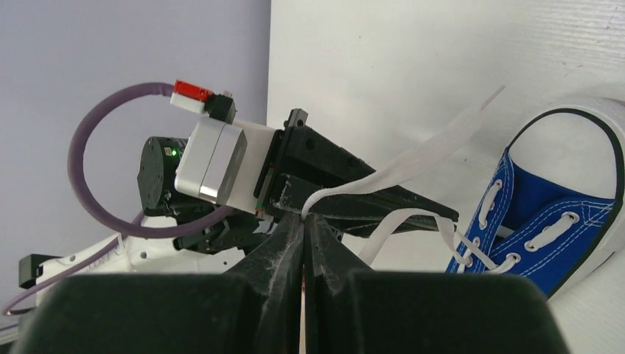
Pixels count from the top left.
sensor-to-point at (x=214, y=133) distance: 0.164 metres
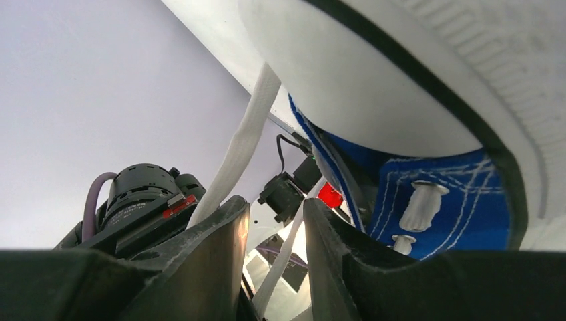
sensor-to-point at (x=413, y=196) distance: 0.086 metres
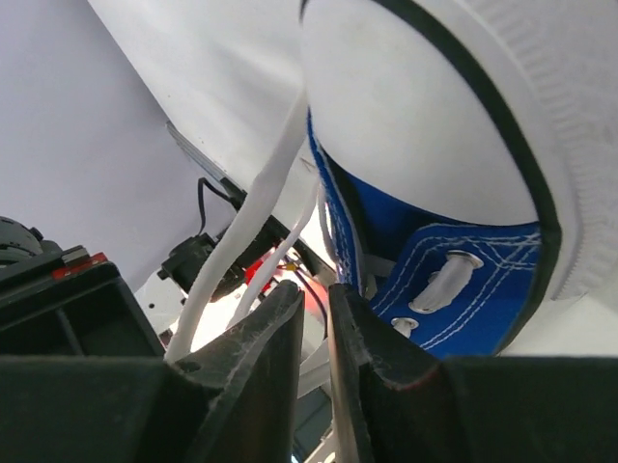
sensor-to-point at (x=30, y=370) distance: 0.034 metres
